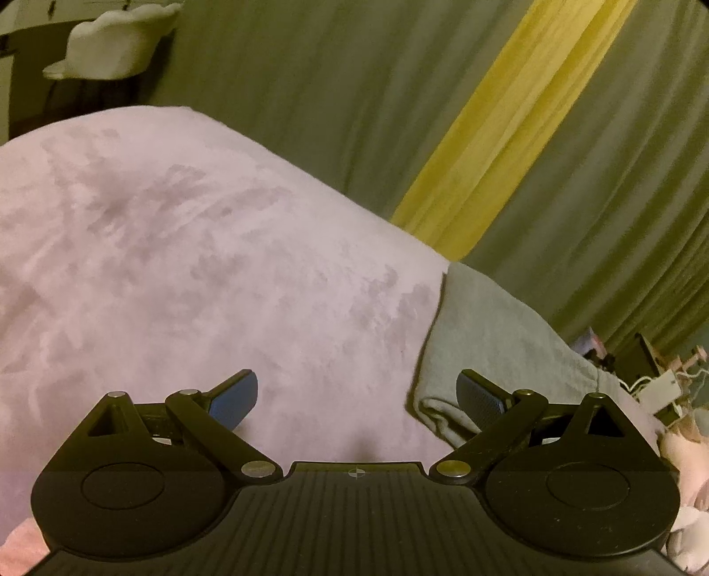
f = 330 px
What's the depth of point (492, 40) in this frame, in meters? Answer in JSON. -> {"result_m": 0.751}
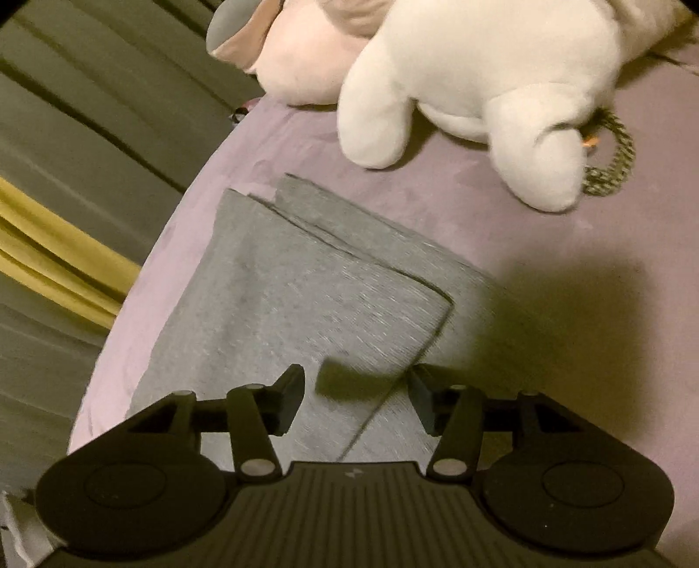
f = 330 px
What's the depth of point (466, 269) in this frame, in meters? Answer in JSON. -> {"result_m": 0.180}
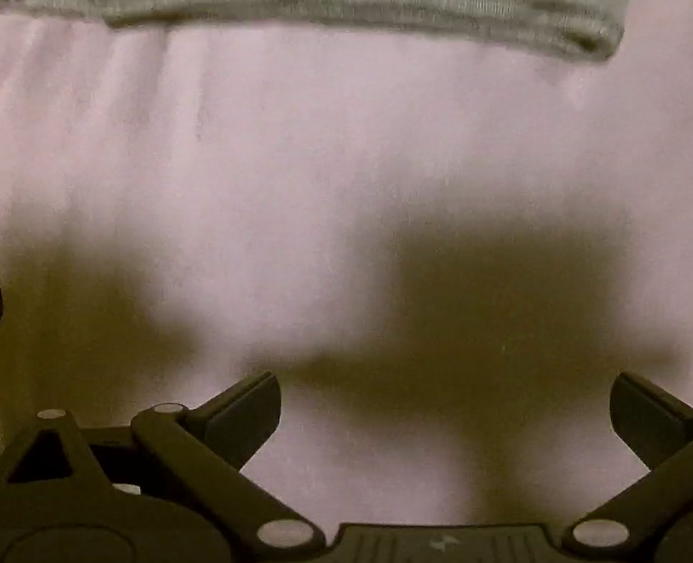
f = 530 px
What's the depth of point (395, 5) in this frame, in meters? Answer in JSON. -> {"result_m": 0.212}
